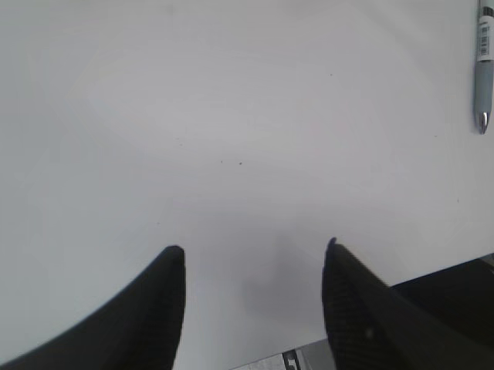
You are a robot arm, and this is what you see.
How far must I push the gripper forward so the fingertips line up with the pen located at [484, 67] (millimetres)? 203 mm
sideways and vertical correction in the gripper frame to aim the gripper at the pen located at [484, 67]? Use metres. 0.178 m to the right and 0.043 m up
